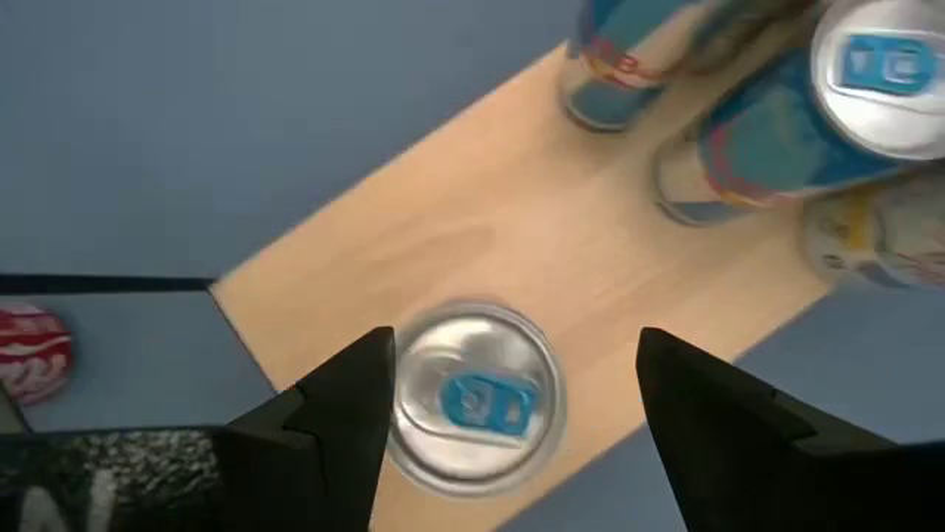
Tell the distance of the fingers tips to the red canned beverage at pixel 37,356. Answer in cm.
31.2 cm

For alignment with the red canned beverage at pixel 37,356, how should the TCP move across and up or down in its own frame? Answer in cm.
26.4 cm to the left; 8.8 cm down

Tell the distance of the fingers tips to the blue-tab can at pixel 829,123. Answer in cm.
11.0 cm

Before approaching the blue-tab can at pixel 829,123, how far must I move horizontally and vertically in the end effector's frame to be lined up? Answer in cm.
8.9 cm to the right; 4.7 cm up

